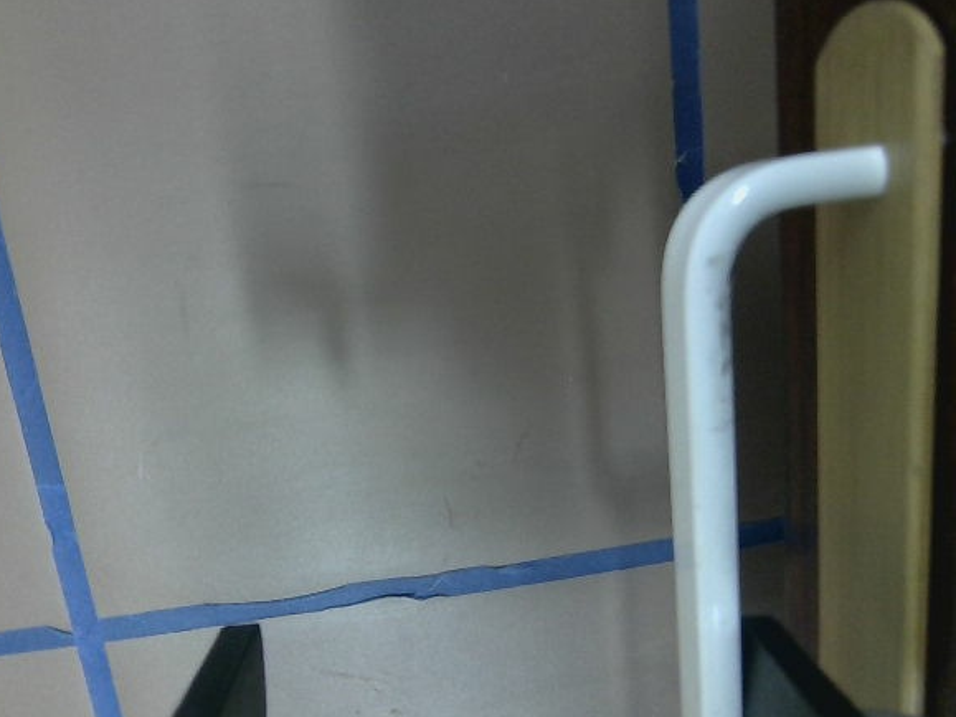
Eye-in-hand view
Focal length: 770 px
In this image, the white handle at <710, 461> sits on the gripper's right.
